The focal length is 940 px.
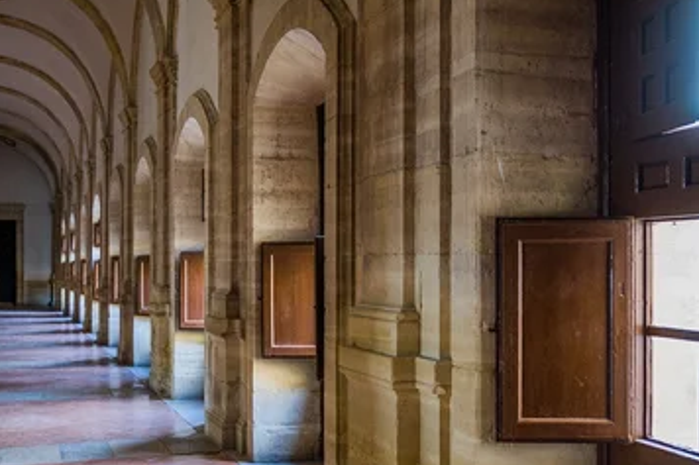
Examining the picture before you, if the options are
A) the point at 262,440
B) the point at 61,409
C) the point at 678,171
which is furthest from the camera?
the point at 61,409

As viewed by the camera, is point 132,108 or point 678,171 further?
point 132,108

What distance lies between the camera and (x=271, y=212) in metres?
8.31

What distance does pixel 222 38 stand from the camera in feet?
29.5

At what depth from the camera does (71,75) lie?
23.4m

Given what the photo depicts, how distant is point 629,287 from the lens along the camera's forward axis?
4256mm

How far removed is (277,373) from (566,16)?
464cm

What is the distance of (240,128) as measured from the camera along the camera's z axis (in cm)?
882

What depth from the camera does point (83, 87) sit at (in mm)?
23283

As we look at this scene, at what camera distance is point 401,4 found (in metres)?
5.17

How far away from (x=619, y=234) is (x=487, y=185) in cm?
65

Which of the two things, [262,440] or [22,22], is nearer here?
[262,440]

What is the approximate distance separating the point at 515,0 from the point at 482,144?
2.37 feet

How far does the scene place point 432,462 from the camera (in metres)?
4.93

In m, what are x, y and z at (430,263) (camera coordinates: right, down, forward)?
(0.43, 0.17, 4.91)

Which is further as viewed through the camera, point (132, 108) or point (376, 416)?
point (132, 108)

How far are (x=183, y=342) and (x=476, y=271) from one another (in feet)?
26.8

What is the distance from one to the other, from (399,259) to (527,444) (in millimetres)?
1276

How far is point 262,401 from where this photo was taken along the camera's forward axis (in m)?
8.25

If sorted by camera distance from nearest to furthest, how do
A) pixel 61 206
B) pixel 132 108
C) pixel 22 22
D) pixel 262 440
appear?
pixel 262 440, pixel 132 108, pixel 22 22, pixel 61 206

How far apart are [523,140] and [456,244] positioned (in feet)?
2.01

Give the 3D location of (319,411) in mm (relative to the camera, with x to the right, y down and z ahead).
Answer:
(-272, 1605, 8405)

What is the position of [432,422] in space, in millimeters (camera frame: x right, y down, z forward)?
(443, 1010, 4929)
